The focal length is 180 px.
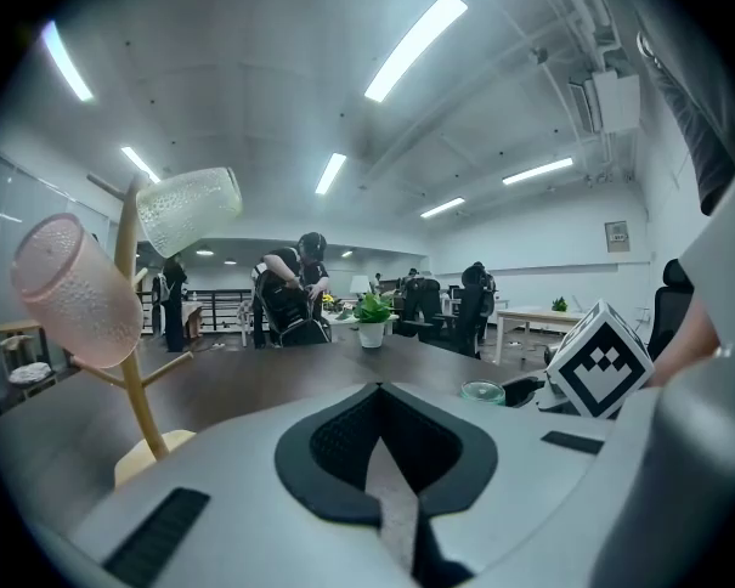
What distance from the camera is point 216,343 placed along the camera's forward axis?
2.709 metres

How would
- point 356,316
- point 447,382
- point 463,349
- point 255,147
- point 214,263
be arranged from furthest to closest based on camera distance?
point 214,263 → point 255,147 → point 463,349 → point 356,316 → point 447,382

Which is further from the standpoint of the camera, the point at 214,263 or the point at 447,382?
the point at 214,263

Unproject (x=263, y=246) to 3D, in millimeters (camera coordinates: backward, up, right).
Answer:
(-4758, 1368, -2976)

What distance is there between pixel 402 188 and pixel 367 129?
5.824ft

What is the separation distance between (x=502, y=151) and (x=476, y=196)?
1.496 meters

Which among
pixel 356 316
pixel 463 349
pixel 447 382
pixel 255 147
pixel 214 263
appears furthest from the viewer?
pixel 214 263

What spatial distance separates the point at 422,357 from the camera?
573 millimetres

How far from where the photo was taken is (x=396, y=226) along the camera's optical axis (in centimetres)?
529.1

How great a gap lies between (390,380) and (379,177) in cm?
413.5

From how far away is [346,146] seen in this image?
279.5 cm

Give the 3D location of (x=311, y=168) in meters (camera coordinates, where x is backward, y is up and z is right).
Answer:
(-3.301, 2.610, -1.172)

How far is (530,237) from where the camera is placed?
320.3cm

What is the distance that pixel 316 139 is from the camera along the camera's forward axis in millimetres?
2584

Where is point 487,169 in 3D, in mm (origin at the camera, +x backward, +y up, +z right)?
(-2830, 2506, 2377)

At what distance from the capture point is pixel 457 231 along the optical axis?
15.999 ft

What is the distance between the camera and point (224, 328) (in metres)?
3.497

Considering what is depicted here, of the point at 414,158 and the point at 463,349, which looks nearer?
the point at 463,349

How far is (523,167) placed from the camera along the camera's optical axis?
7.994 feet

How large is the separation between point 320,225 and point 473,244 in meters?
4.073

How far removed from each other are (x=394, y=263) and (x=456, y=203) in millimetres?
2991

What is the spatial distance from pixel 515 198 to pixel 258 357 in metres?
5.456

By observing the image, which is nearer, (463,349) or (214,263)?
(463,349)
